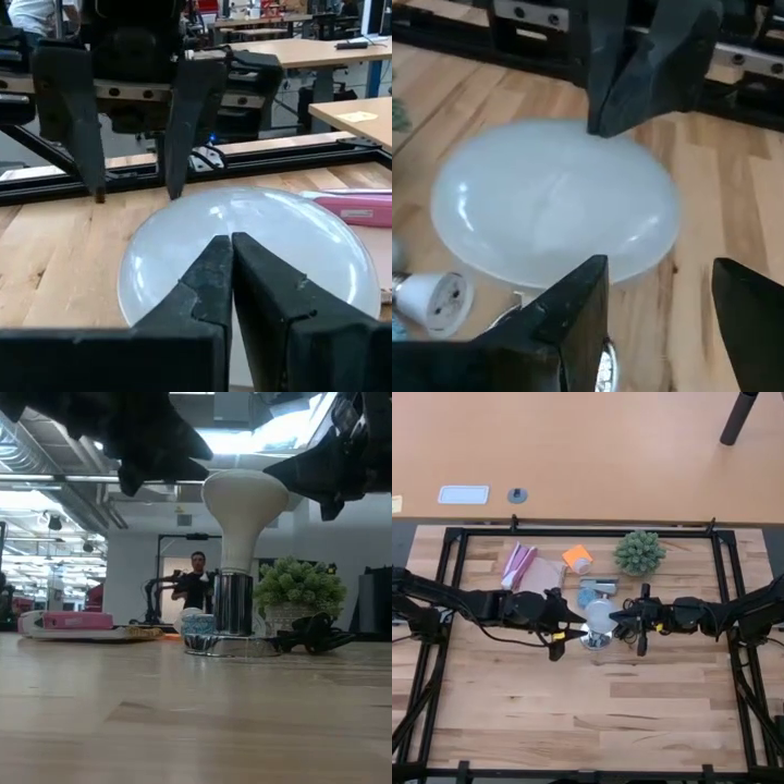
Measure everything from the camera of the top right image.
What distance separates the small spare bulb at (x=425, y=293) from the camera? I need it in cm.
The small spare bulb at (x=425, y=293) has a depth from the camera of 23.9 centimetres.
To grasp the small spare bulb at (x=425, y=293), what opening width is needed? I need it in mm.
The estimated width of the small spare bulb at (x=425, y=293) is 36 millimetres.
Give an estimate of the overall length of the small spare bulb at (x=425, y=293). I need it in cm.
The estimated length of the small spare bulb at (x=425, y=293) is 5.0 centimetres.
